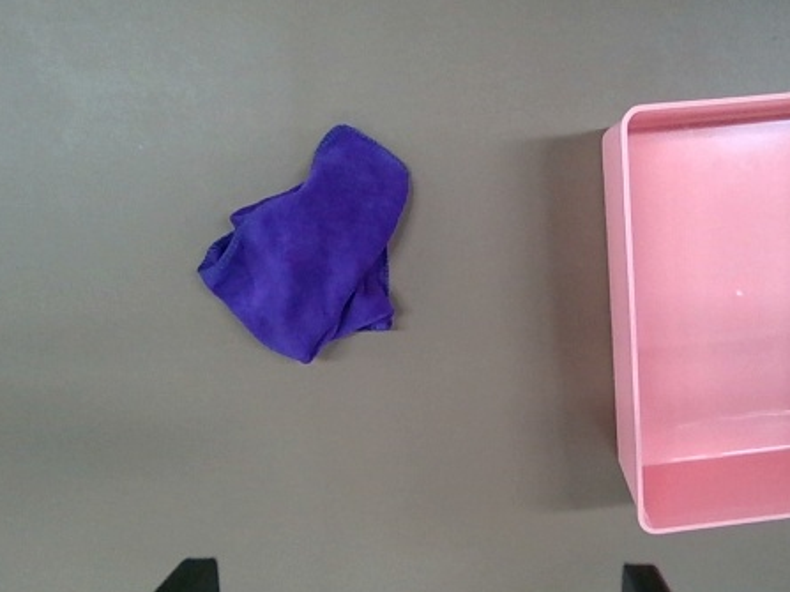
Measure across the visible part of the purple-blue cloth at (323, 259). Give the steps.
True size ≈ 17.2 cm
Edges: (246, 326), (408, 188)
Size in the image = √((408 − 246)² + (326 − 188)²) = 213 px
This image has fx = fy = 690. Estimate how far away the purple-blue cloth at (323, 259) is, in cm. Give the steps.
Depth = focal length × true size ÷ size in the image = 690 × 17.2 ÷ 213 = 55.7 cm
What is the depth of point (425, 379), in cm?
59.9
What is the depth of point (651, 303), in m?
0.589
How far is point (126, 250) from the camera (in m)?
0.563
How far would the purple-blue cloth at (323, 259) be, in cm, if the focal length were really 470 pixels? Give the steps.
Depth = focal length × true size ÷ size in the image = 470 × 17.2 ÷ 213 = 38.0 cm
